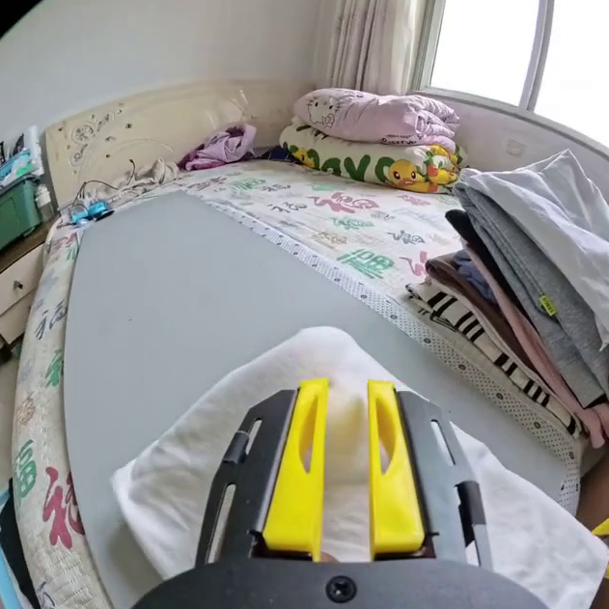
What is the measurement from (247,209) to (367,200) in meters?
0.40

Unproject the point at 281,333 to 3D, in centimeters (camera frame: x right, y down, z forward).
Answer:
(-3.1, 3.7, 35.5)

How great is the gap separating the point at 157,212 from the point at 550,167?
3.685 feet

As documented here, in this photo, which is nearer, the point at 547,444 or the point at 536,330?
the point at 547,444

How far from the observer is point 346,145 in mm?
1256

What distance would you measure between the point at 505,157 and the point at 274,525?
1.76 metres

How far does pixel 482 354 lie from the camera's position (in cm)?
34.6

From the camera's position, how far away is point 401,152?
3.459 ft

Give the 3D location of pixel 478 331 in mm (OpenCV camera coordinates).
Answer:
(271, 31, 369)

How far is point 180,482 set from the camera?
16.6 cm

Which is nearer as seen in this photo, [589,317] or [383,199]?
[589,317]

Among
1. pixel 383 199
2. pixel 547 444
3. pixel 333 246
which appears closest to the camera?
pixel 547 444

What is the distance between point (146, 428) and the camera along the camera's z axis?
25.2cm

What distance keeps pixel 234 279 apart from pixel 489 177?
1.467ft

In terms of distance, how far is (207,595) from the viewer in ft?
0.11

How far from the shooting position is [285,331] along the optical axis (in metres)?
0.36

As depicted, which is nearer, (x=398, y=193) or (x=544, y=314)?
(x=544, y=314)

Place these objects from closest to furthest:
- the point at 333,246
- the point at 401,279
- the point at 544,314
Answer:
the point at 544,314 < the point at 401,279 < the point at 333,246

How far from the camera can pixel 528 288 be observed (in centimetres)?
29.8

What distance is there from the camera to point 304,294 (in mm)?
432

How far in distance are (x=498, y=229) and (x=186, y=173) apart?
1.69 meters

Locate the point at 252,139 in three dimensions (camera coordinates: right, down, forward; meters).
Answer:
(-0.363, -1.085, 1.641)

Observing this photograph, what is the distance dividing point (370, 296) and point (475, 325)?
179 mm
